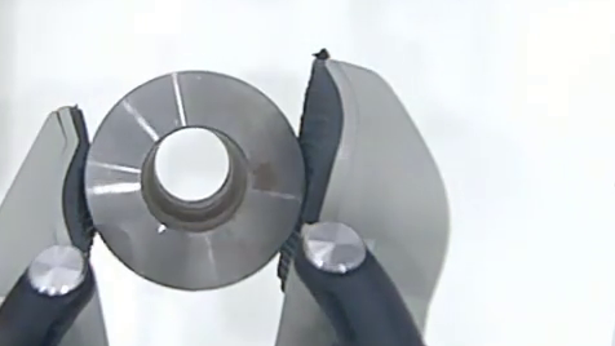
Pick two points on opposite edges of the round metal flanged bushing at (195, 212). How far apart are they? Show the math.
Actual span: about 4.0 cm
Endpoints: (195, 71), (195, 289)
Span in the image = 289 - 71 = 218 px
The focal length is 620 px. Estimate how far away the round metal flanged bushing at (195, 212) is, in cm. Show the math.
Depth = focal length * actual span / span in the image = 620 * 4.0 / 218 = 11.4 cm
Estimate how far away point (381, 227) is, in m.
0.094
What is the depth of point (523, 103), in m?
0.216
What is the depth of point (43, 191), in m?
0.106
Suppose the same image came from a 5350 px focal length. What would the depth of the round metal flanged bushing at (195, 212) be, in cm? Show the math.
Depth = focal length * actual span / span in the image = 5350 * 4.0 / 218 = 98.2 cm
